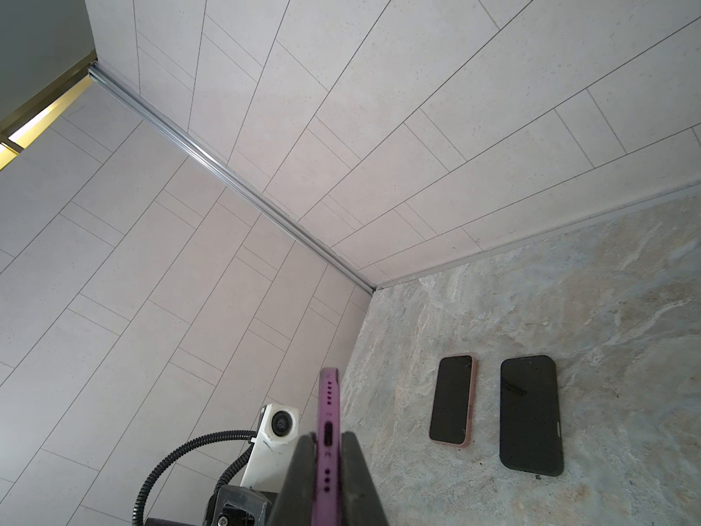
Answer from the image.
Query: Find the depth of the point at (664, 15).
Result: Depth: 0.375 metres.
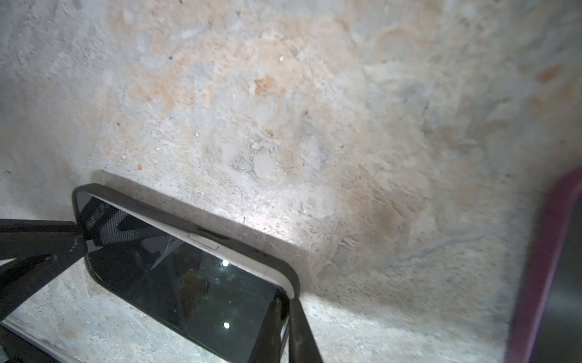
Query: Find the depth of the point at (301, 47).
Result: Depth: 0.079 metres.
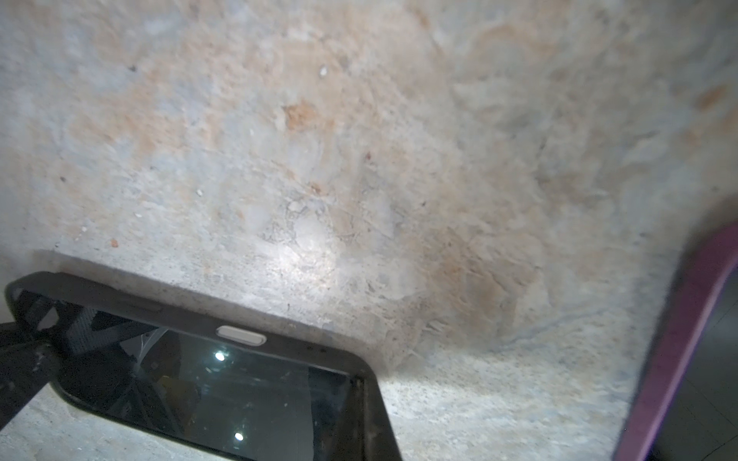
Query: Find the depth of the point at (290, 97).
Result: Depth: 0.068 metres.
